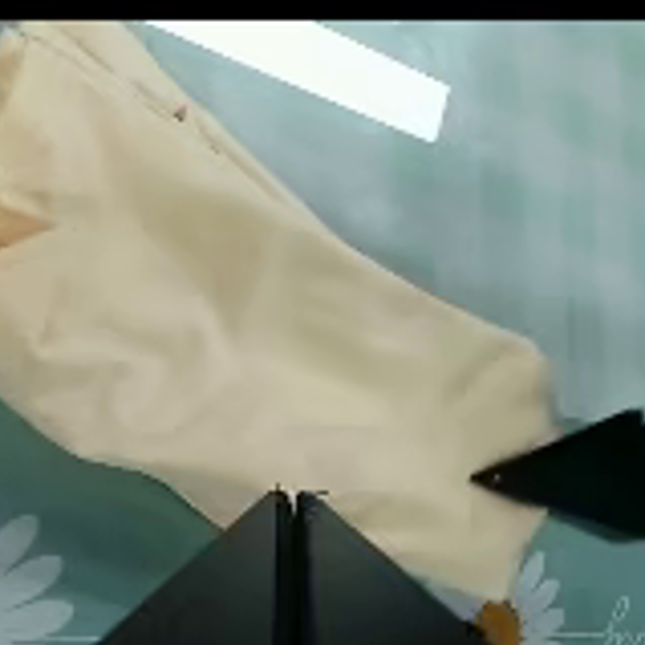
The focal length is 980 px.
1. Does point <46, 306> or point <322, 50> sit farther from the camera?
Point <322, 50>
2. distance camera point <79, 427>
15.3 inches
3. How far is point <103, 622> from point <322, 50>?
12.7 inches
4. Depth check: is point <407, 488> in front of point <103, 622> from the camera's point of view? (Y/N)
N
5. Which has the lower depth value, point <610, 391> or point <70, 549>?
Point <70, 549>
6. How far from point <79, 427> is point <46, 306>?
2.0 inches
